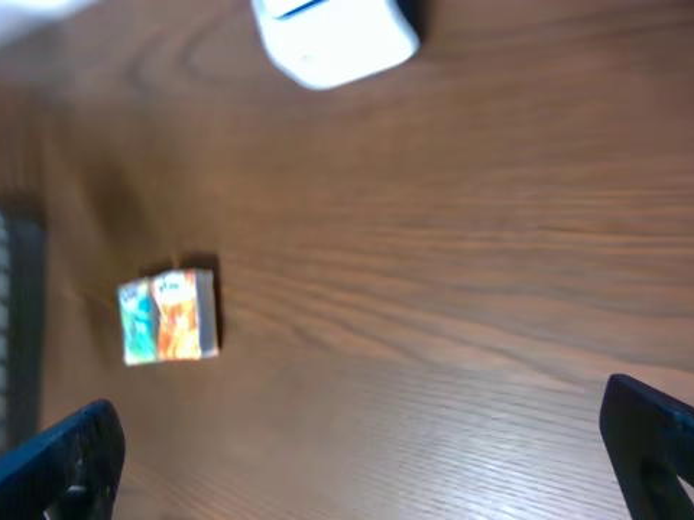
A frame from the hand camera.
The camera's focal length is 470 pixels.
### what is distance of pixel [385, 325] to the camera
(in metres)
~0.328 metres

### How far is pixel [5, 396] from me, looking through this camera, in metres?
~0.555 metres

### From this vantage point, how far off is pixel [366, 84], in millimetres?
~336 millimetres

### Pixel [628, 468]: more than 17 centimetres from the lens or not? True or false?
false

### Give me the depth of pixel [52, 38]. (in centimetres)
~58.3 centimetres

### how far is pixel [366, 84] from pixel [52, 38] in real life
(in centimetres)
~48.1 centimetres

